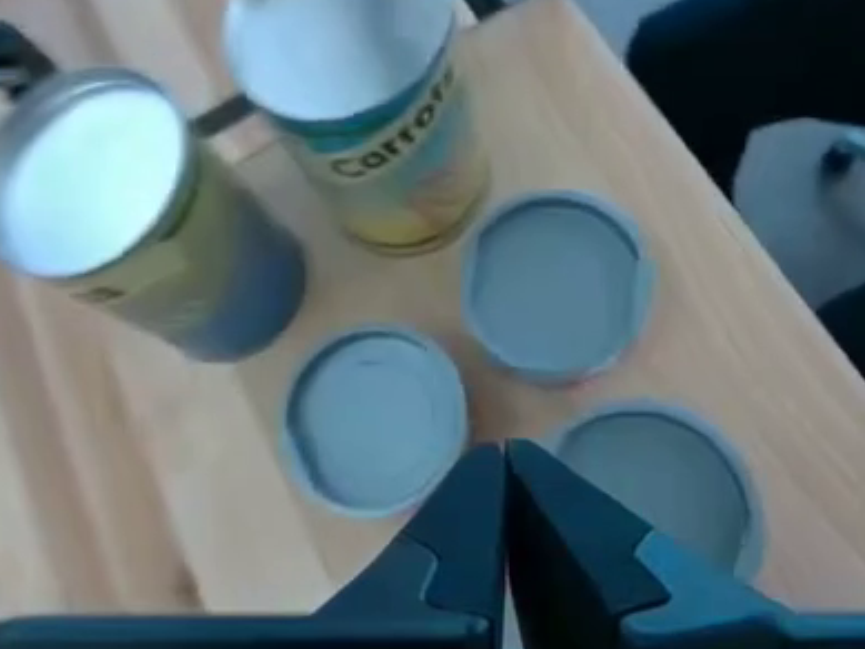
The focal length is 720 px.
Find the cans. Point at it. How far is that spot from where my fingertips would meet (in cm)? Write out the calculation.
Where the fingertips would meet: pixel (498, 473), depth: about 11.0 cm
Cans: pixel (370, 130), depth: about 20.4 cm
Forward = object depth - fingertip depth = 20.4 - 11.0 = 9.4 cm
Right of the fingertips: about -2.8 cm
Down from the fingertips: about -8.1 cm
Straight-line distance = sqrt(forward^2 + right^2 + down^2) = sqrt(9.4^2 + (-2.8)^2 + (-8.1)^2) = 12.7 cm
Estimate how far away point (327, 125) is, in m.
0.201
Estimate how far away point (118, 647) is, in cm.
3.5
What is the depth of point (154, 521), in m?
0.431
